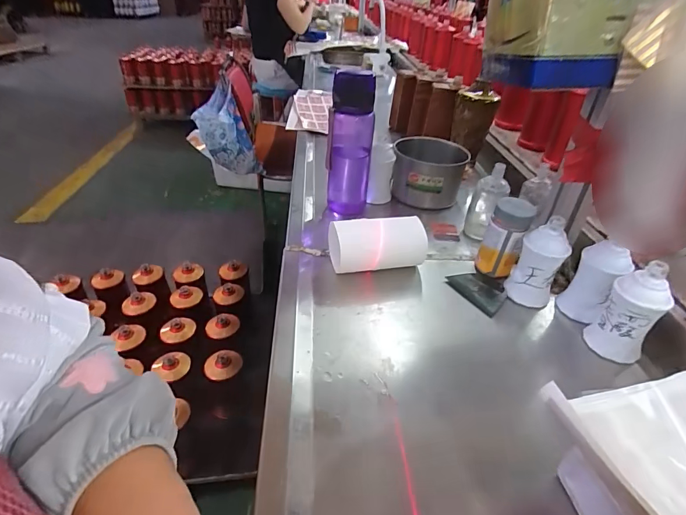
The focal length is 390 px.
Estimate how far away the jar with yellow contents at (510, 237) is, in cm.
55.3
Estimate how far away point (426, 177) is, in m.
0.70
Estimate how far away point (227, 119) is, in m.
1.26
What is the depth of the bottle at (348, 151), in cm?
65.8
